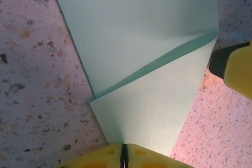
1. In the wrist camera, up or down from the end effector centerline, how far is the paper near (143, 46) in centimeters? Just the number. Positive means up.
5.4
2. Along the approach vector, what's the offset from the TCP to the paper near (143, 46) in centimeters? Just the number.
2.4
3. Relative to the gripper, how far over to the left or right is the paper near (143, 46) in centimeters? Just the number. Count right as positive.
1.0
